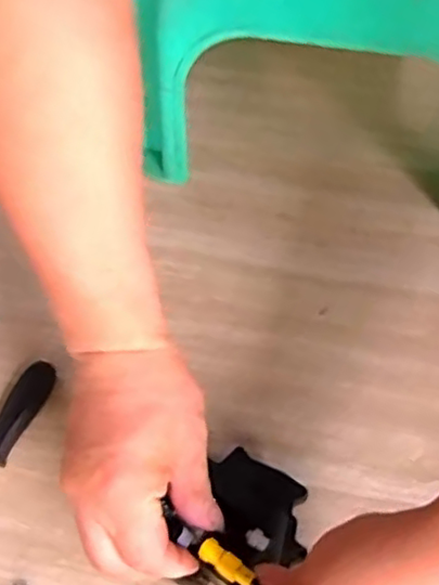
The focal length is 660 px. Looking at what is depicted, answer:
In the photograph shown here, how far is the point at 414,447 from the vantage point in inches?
17.87

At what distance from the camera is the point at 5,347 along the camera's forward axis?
525 mm

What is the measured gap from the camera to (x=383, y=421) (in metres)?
0.468

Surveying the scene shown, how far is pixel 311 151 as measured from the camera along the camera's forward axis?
0.641 meters

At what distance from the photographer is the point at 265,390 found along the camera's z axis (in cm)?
49.3

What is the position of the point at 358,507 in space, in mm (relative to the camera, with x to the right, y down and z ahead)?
(94, 145, 439)

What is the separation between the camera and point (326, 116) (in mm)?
669

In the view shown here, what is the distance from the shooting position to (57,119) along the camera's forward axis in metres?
0.285

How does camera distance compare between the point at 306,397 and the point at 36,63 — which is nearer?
the point at 36,63

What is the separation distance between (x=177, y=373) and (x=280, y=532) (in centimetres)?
12.9

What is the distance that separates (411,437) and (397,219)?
0.666ft

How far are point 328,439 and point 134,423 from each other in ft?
0.629

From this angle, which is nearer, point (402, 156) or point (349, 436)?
point (349, 436)

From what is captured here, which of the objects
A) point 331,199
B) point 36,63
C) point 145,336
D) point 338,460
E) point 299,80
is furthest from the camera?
point 299,80

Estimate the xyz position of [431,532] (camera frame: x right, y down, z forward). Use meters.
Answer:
(0.088, 0.099, 0.266)

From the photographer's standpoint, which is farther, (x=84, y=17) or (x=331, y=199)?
(x=331, y=199)

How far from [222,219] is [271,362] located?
0.145 metres

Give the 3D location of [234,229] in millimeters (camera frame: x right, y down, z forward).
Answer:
(14, -55, 576)

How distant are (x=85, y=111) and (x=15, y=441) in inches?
10.82

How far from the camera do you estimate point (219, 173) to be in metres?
0.617

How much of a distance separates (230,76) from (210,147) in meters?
0.098

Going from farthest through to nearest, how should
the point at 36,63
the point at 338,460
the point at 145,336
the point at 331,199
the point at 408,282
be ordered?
the point at 331,199
the point at 408,282
the point at 338,460
the point at 145,336
the point at 36,63

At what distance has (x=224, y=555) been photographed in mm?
350
